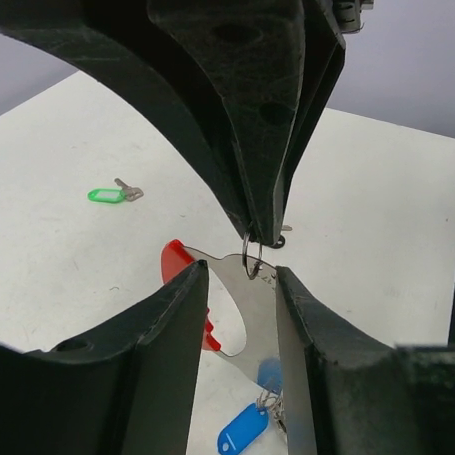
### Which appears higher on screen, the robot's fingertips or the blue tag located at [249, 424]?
the robot's fingertips

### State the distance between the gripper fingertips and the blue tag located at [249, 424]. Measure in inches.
8.2 in

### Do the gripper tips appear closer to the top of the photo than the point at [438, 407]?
yes

